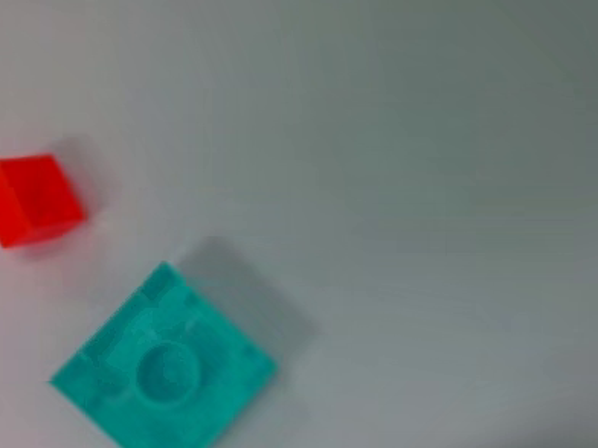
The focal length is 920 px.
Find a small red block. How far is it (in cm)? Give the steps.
Pixel: (28, 198)
Endpoints: (3, 159), (46, 239)
Size in the image = √((46 - 3)² + (239 - 159)²) = 91 px
Physical size ≈ 1.8 cm
Distance = focal length × physical size / size in the image = 920 × 1.8 / 91 = 18.2 cm
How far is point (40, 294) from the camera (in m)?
0.19
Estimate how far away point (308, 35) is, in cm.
21.5
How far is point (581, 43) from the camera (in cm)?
22.3
